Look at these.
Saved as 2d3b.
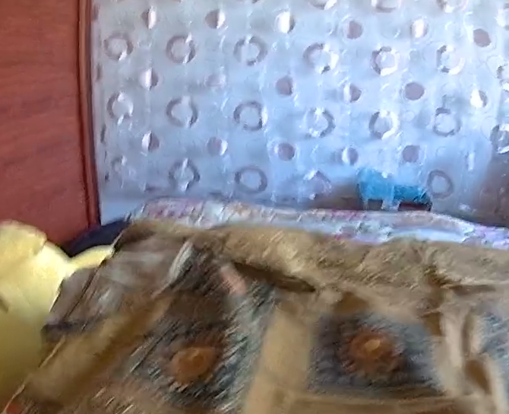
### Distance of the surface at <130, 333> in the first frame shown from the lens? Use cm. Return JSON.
{"estimate_cm": 34.0}

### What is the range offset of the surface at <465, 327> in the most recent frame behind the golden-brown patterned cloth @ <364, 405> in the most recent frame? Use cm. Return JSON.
{"estimate_cm": 8.9}

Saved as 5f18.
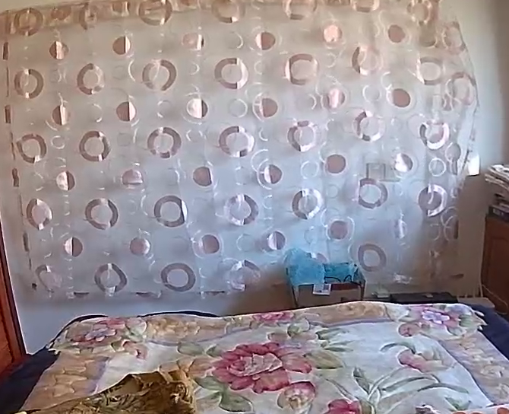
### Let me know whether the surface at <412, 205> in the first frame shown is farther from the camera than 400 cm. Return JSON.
{"estimate": false}

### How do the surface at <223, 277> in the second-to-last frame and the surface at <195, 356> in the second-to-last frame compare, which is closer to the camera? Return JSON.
{"estimate": "surface at <195, 356> in the second-to-last frame"}

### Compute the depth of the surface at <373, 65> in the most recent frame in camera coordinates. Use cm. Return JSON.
{"estimate_cm": 209.8}

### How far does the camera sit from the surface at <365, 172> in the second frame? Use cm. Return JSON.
{"estimate_cm": 216.4}

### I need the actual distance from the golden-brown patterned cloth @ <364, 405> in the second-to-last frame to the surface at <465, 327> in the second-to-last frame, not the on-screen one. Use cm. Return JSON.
{"estimate_cm": 14.7}

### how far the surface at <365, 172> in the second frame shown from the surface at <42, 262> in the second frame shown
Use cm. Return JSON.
{"estimate_cm": 159.0}

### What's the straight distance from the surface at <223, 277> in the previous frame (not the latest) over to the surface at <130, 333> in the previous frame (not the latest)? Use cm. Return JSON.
{"estimate_cm": 9.3}

